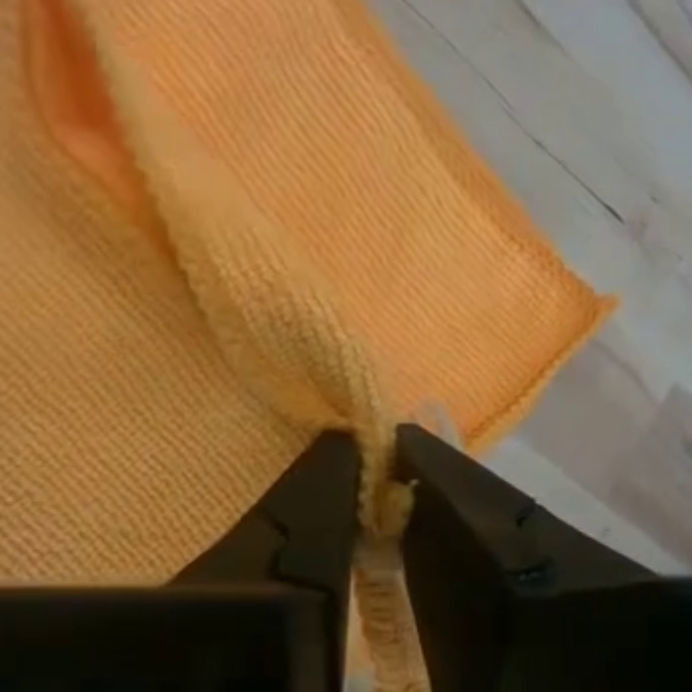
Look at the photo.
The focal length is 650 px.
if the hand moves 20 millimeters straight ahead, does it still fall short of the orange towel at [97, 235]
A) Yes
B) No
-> A
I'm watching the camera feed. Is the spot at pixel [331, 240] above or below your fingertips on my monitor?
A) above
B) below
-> A
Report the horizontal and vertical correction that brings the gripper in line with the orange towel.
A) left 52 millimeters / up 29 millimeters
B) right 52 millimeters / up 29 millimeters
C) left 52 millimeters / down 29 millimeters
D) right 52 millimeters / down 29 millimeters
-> A
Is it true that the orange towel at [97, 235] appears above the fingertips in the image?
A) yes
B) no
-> A
